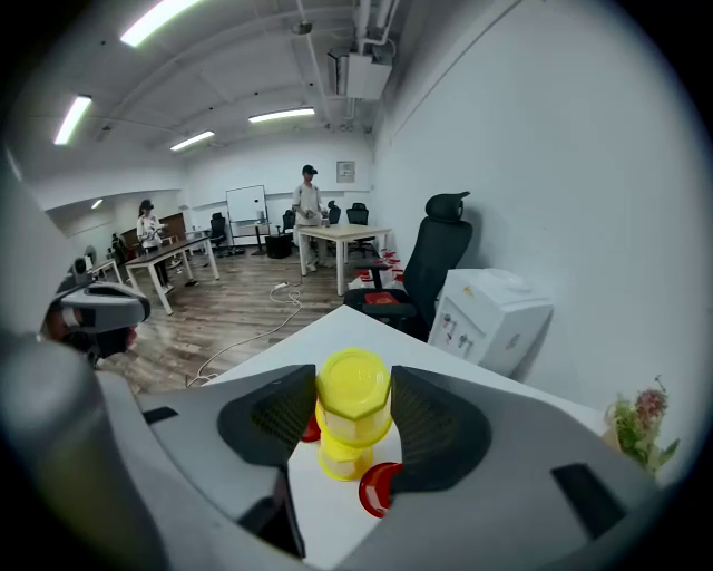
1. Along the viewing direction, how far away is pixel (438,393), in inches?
2.4 in
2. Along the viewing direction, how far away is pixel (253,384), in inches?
2.5 in
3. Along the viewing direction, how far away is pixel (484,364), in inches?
16.6 in
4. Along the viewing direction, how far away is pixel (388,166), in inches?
95.6 in
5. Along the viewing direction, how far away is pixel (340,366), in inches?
3.9 in
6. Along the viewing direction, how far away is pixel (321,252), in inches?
113.8 in
